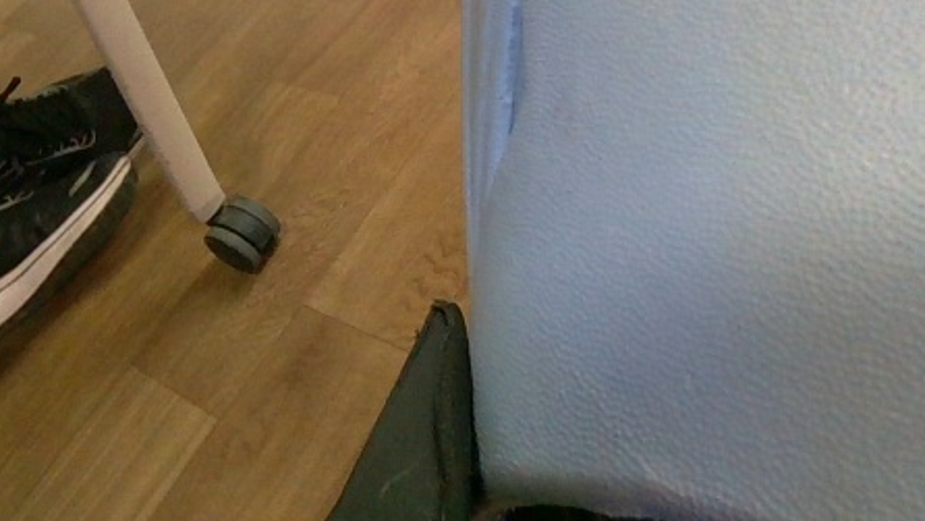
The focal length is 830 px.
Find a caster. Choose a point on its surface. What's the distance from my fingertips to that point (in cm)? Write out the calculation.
Where the fingertips would meet: at (475, 327), depth ≈ 10.2 cm
Caster: at (245, 229), depth ≈ 69.6 cm
Forward = object depth - fingertip depth = 69.6 - 10.2 = 59.4 cm
Right of the fingertips ≈ -14.1 cm
Down from the fingertips ≈ 4.3 cm
Distance = √(forward² + right² + down²) = √(59.4² + (-14.1)² + 4.3²) = 61.2 cm
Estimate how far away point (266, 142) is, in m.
0.83
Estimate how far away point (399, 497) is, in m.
0.07
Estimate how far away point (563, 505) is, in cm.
6.3
